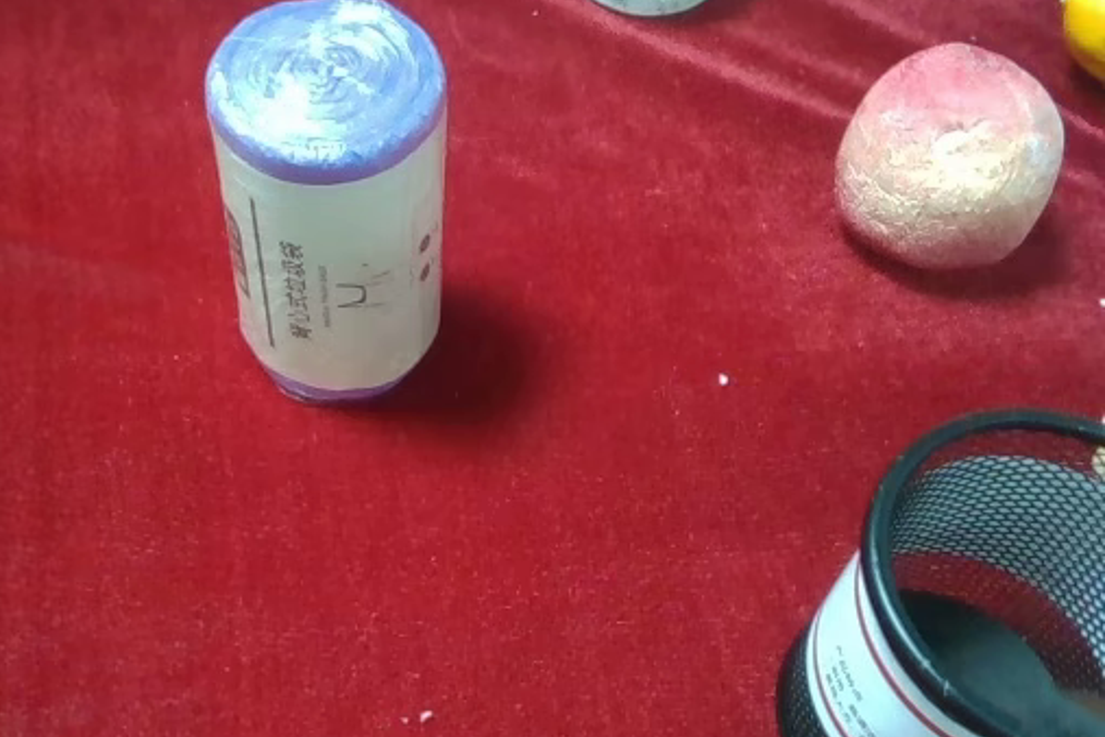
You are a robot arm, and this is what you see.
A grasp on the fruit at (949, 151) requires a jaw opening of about 68 mm.
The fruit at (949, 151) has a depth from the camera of 429 mm.
